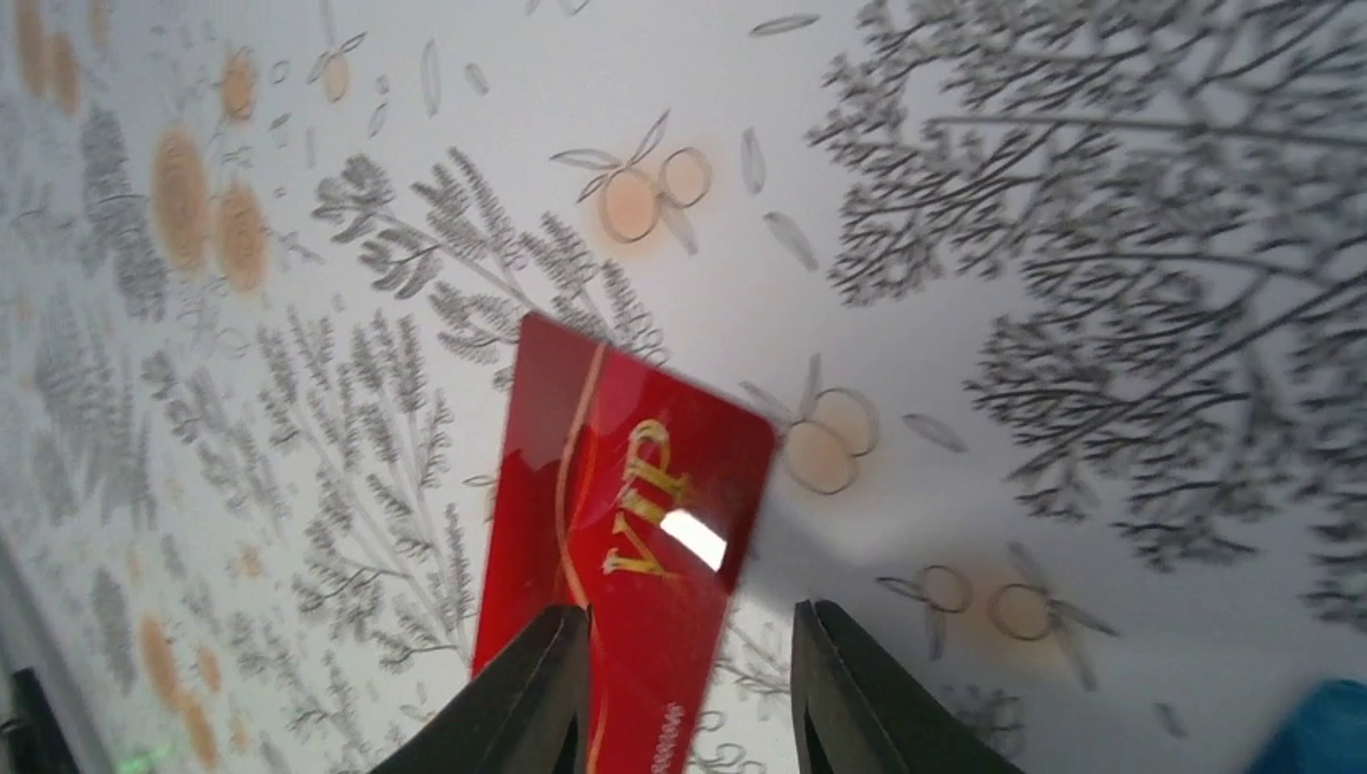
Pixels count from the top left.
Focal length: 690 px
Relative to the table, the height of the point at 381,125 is 0.000 meters.
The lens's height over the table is 0.084 meters.
